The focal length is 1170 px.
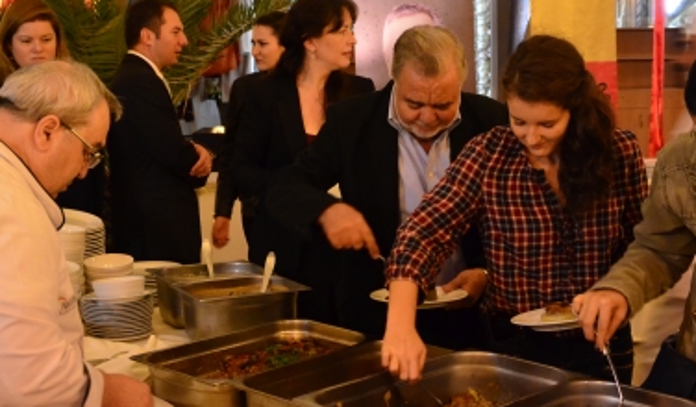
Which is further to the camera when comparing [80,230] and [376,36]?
[376,36]

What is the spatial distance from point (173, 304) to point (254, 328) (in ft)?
1.34

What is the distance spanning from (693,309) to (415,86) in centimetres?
77

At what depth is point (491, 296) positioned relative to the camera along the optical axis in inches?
96.0

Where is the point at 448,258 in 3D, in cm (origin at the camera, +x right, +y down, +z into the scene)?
(22, 12, 253)

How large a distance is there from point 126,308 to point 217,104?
7797 millimetres

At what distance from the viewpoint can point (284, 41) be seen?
3.68m

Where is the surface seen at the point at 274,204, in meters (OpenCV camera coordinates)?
(-0.17, 0.00, 2.74)

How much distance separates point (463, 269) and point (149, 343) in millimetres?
756

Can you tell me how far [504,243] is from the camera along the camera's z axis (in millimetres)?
2370

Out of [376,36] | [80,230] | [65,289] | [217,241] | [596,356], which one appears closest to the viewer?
[65,289]

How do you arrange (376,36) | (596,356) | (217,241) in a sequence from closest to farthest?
1. (596,356)
2. (217,241)
3. (376,36)

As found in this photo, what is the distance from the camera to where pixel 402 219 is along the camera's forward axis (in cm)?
275

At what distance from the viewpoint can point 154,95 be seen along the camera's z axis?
12.8 feet

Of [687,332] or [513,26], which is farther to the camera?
[513,26]

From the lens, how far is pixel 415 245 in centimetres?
231

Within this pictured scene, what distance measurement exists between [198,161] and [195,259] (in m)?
0.37

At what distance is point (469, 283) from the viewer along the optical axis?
8.26 feet

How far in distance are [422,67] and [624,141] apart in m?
0.46

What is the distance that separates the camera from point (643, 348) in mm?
4628

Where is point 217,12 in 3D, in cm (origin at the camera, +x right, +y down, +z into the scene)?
(-94, -138, 842)

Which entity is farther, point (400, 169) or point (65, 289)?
point (400, 169)

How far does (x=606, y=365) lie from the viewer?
7.90 ft
